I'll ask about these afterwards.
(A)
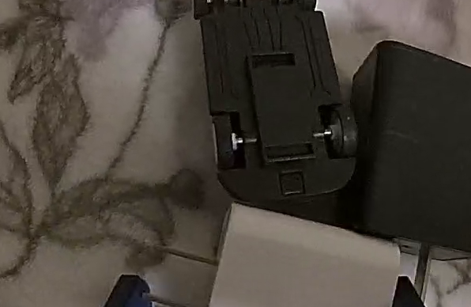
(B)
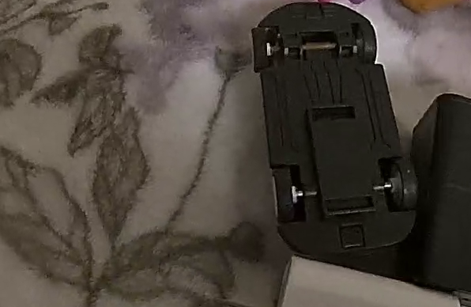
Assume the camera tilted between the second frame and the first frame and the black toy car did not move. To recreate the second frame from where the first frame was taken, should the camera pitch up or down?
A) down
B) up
B
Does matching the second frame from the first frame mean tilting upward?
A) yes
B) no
A
